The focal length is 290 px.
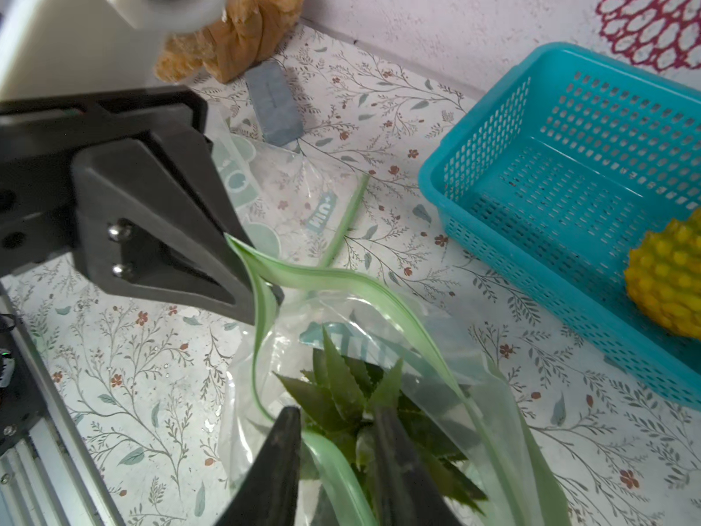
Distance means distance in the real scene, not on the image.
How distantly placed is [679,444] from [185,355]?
0.538 m

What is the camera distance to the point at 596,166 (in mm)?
405

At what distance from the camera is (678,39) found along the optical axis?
0.338 m

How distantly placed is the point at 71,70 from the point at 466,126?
13.42 inches

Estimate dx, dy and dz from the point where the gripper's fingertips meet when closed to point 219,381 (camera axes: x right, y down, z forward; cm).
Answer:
(-16.2, 8.9, 26.8)

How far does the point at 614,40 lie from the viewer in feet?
1.218

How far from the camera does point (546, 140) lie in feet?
1.406

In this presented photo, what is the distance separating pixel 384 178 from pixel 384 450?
408 mm

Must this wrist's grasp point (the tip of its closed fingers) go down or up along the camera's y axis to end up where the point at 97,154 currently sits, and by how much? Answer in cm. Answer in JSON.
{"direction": "up", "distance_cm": 8.0}

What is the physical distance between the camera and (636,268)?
32.1 centimetres

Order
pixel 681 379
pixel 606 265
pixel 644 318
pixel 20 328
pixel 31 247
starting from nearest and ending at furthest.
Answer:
1. pixel 31 247
2. pixel 681 379
3. pixel 644 318
4. pixel 606 265
5. pixel 20 328

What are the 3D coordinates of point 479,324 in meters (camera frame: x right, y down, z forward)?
(0.151, 0.068, 0.357)

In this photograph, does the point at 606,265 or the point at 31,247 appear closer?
the point at 31,247

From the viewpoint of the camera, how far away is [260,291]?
0.116 m

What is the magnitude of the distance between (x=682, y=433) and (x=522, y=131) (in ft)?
1.185

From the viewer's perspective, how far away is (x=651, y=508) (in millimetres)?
283

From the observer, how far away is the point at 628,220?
15.07 inches

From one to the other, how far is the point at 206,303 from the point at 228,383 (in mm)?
273

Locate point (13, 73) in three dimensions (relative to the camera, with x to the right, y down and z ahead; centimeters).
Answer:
(-9.9, -5.2, 8.1)

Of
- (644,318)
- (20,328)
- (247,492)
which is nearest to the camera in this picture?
(247,492)

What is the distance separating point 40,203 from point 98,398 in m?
0.411

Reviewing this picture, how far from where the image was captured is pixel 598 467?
297 mm

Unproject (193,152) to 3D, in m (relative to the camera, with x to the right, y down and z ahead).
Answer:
(-0.060, -0.040, 0.109)

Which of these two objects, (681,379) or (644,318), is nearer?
(681,379)

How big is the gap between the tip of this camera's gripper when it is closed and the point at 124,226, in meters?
0.101

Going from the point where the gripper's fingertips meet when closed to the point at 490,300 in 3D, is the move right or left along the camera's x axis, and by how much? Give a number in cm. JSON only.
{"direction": "right", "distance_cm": 17.3}
